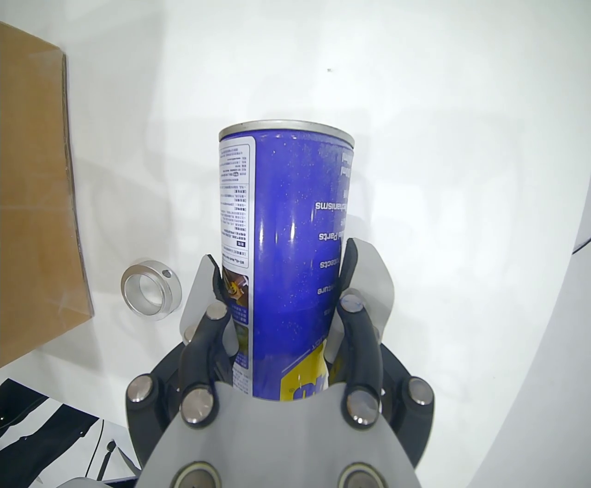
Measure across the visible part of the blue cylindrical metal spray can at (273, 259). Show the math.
Physical span ~ 4.9 cm
Endpoints: (222, 257), (340, 263)
Span in pixels = sqrt((340 - 222)**2 + (263 - 257)**2) = 118 px
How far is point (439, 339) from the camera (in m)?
0.160
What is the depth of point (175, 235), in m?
0.177
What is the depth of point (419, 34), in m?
0.120
